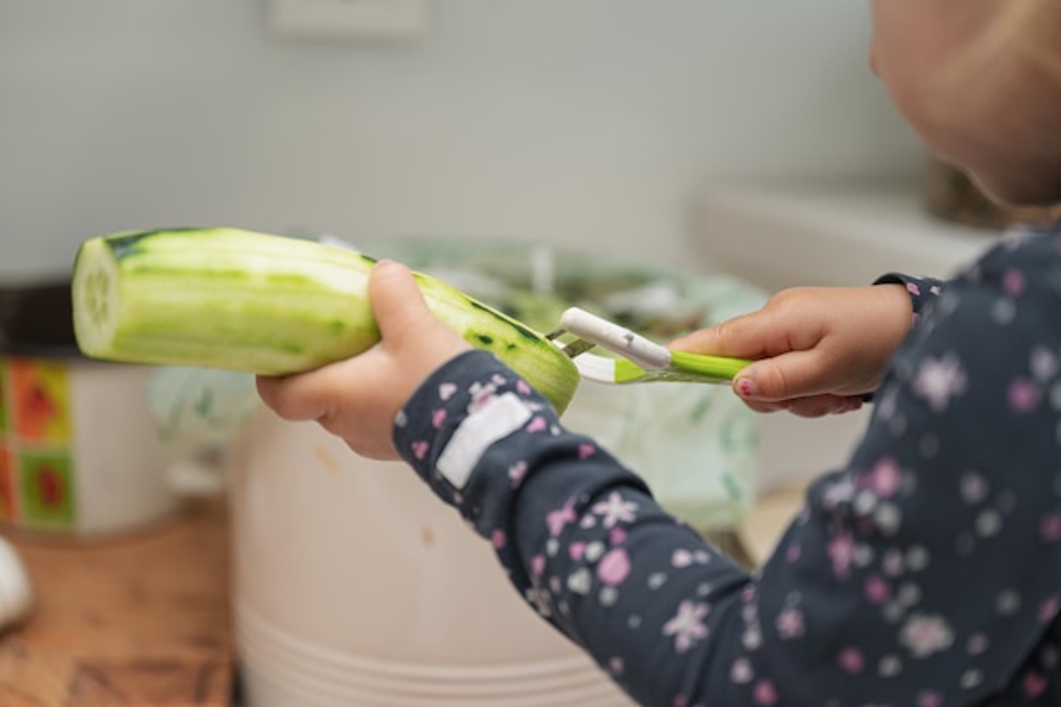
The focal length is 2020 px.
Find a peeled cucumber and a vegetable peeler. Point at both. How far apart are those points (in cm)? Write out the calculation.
Peeled cucumber: at (266, 306), depth ≈ 89.9 cm
Vegetable peeler: at (634, 355), depth ≈ 93.8 cm
Offset across the image ≈ 16.7 cm
Depth offset = 93.8 − 89.9 = 3.9 cm
Total distance = √(offset across the image² + depth offset²) = √(16.7² + 3.9²) = 17.1 cm
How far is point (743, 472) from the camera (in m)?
1.394
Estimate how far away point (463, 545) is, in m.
1.320
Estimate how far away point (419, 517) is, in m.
1.314
